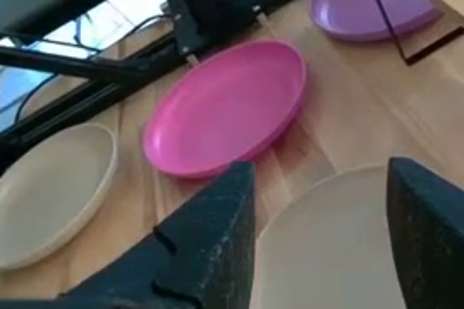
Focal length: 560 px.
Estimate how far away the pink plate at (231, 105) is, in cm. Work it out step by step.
Actual size ≈ 19.2 cm
Edges: (165, 172), (292, 46)
Apparent size = √((292 − 165)² + (172 − 46)²) = 179 px
Depth = focal length × actual size ÷ apparent size = 560 × 19.2 ÷ 179 = 60.1 cm
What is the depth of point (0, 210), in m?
0.696
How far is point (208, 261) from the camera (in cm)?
6.6
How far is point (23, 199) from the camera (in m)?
0.695
